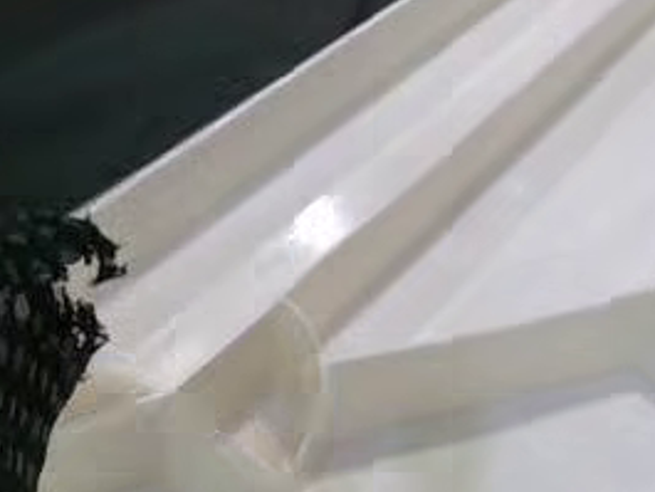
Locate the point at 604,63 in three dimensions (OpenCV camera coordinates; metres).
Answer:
(0.088, -0.059, 0.317)

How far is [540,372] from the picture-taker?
0.716ft

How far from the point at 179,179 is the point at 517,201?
0.089 meters

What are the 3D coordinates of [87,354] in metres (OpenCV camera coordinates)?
(-0.023, 0.010, 0.097)

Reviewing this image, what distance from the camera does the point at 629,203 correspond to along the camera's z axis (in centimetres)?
26.7

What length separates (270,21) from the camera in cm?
35.1

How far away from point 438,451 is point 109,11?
8.44 inches

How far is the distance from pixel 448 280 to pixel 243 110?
6.5 cm

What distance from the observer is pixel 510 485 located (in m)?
0.201

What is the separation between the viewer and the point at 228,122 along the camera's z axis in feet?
0.789

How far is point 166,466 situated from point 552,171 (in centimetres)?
13.6

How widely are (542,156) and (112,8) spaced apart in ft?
0.543

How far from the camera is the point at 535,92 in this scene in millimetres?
289

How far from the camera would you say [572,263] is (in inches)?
9.69

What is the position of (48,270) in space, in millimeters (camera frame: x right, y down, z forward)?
(-25, 2, 88)

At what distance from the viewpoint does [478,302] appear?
0.762 ft

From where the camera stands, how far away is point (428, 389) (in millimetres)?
212

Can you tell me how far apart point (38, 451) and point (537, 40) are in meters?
0.255
